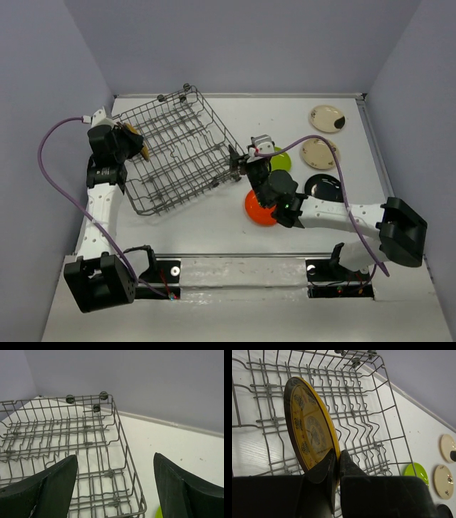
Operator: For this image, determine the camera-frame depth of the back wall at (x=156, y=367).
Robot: 22.1in
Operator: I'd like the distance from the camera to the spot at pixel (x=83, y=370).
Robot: 26.4in
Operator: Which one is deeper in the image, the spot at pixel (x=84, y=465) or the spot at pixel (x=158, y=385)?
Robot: The spot at pixel (x=158, y=385)
